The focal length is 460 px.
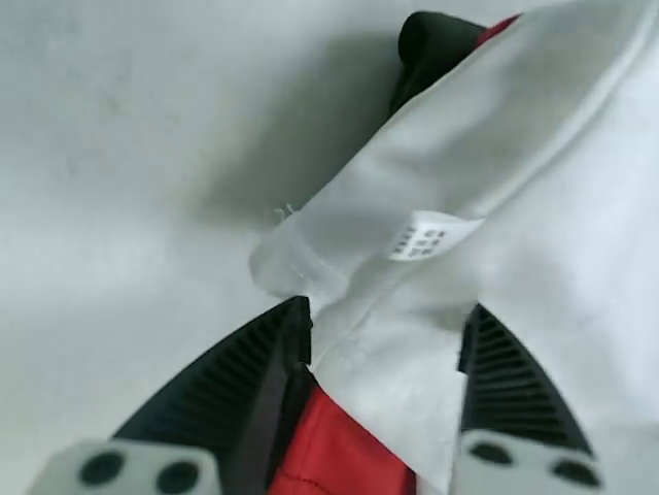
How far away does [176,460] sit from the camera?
75mm

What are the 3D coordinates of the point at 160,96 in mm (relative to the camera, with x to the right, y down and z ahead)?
(-52, -44, 135)

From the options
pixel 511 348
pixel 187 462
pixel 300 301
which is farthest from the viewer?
pixel 300 301

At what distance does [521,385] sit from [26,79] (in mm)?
146

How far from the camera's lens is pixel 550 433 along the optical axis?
0.083 metres

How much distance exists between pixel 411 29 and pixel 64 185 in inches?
4.23

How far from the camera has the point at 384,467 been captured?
0.446 ft

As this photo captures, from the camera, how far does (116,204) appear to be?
0.137 metres

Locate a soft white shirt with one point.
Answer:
(515, 155)

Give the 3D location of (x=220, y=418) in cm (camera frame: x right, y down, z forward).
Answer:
(-2.3, 3.2, 8.9)

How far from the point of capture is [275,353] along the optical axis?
110mm

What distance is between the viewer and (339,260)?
129 millimetres

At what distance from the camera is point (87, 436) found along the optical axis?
0.148 meters

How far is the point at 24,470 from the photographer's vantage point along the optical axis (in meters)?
0.145

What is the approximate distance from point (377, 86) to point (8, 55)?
10.4cm

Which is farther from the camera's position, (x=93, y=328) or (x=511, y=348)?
(x=93, y=328)

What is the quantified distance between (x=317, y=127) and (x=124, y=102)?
2.22 inches

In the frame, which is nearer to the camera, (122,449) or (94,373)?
(122,449)
